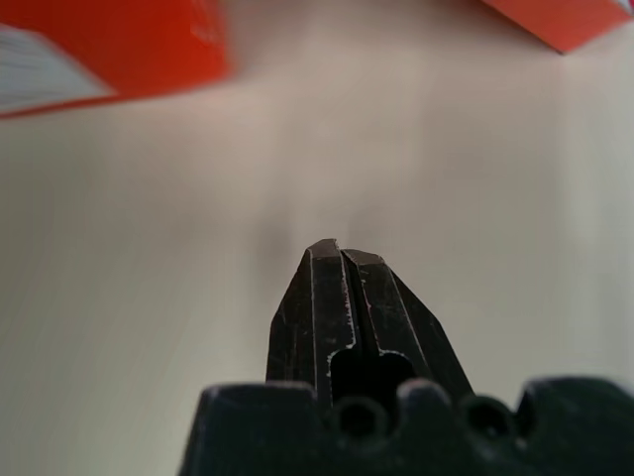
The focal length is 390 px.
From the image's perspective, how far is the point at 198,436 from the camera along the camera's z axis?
0.050m

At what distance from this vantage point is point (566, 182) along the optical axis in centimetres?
13.5

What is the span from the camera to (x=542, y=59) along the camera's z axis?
0.141m

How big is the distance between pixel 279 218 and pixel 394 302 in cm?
6.9

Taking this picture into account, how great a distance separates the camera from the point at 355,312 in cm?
7.0

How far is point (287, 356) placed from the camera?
0.205 ft

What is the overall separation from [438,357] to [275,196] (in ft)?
0.278

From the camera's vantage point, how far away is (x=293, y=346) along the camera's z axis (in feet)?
0.208

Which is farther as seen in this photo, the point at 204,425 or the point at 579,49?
the point at 579,49

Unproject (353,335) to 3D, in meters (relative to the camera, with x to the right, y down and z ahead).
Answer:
(0.007, 0.016, 0.064)

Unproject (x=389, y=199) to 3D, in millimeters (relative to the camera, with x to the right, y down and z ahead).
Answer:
(26, -13, 132)

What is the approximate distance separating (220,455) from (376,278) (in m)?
0.042

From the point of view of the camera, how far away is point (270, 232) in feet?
0.430

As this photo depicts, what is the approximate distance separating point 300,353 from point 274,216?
0.249 feet

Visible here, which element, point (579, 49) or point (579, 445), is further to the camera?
point (579, 49)

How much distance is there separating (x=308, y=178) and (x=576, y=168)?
0.093 metres

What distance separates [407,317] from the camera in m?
0.069

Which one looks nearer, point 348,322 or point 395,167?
point 348,322

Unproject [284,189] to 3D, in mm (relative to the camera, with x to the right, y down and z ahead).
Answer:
(-10, -16, 134)

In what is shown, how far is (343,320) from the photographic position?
0.219 ft
